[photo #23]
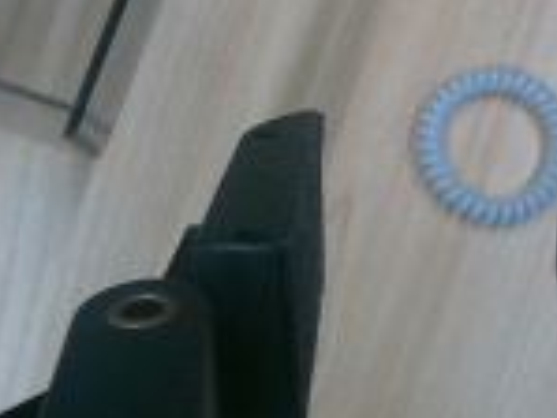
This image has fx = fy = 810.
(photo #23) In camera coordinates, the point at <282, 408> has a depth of nine centimetres.
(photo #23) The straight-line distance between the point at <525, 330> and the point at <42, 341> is sixteen centimetres.
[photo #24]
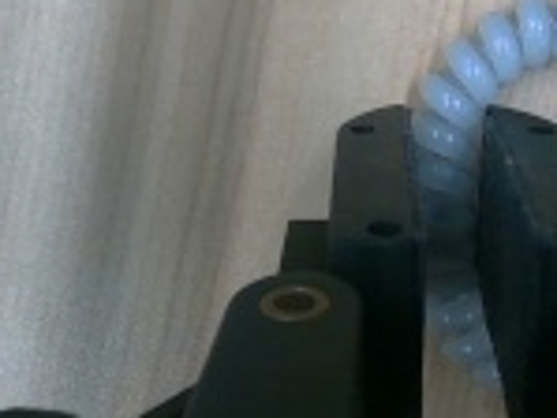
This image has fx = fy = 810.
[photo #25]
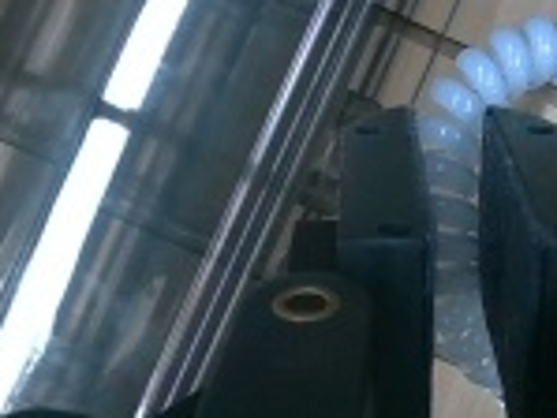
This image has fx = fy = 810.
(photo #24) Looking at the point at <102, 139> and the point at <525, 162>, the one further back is the point at <102, 139>.
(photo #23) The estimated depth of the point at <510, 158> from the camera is twenty-six centimetres.
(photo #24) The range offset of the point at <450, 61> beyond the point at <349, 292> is two centimetres.
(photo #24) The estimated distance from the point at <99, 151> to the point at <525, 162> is six centimetres.
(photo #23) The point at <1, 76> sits twenty-eight centimetres from the camera.
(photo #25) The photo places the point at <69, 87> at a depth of twenty-nine centimetres.
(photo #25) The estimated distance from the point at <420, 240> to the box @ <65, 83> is twenty-three centimetres.
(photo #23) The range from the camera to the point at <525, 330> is twenty-six centimetres.
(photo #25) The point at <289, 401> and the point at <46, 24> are twenty-five centimetres apart.
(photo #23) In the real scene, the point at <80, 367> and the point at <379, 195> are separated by twenty centimetres, point to point.
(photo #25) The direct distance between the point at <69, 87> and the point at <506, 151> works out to twenty-one centimetres.
